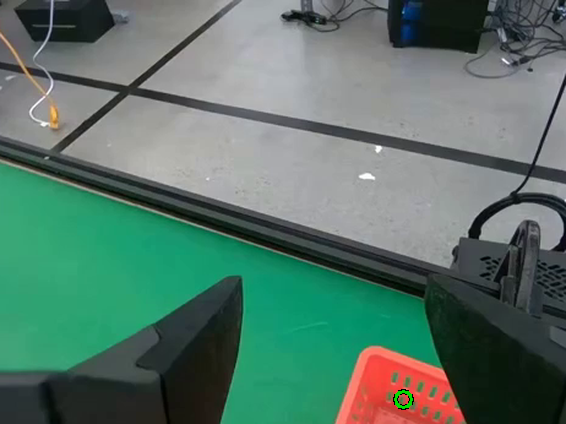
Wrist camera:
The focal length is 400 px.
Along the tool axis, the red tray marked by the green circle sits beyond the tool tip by 8.0 centimeters.
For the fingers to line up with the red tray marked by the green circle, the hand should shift 5.2 centimeters right.
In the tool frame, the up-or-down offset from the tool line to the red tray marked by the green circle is 11.8 centimeters down.
